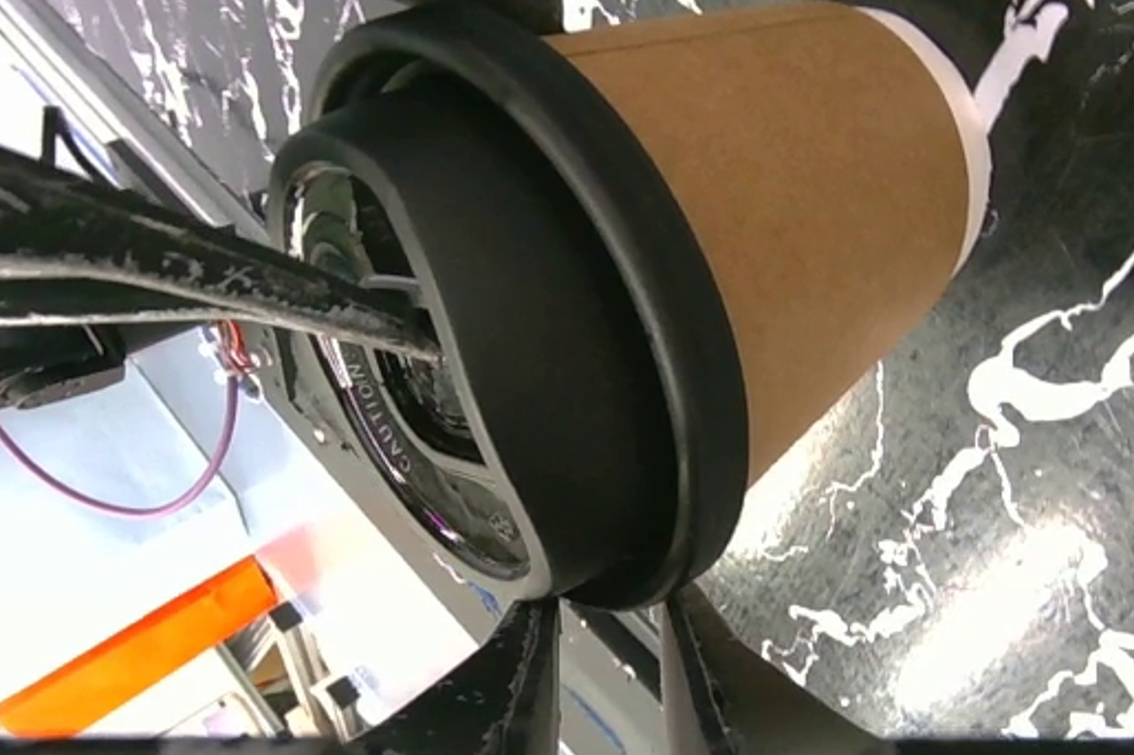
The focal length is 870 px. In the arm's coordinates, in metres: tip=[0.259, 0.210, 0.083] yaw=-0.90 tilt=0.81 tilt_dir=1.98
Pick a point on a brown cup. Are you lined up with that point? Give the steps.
Brown cup: pixel (811, 133)
Where the gripper would land if lowered vertically: (881, 393)
Error right in the picture ~ 0.009 m (measured parallel to the ground, though from here the point appears left of the landing spot)
Error up in the picture ~ 0.072 m
Picture right, in the arm's axes = (cos(yaw), sin(yaw)) = (cos(-0.90), sin(-0.90)) = (0.622, -0.783)
Picture up, in the arm's axes = (-sin(yaw), cos(yaw)) = (0.783, 0.622)
Move = error right * picture right + error up * picture up = 0.009 * (0.622, -0.783) + 0.072 * (0.783, 0.622) = (0.062, 0.038) m
Goal = tip + move = (0.259, 0.210) + (0.062, 0.038) = (0.321, 0.248) m
Length of the move = sqrt(0.062**2 + 0.038**2) = 0.073 m
Lined up (within 0.02 m)? 0.073 >= 0.02, so no
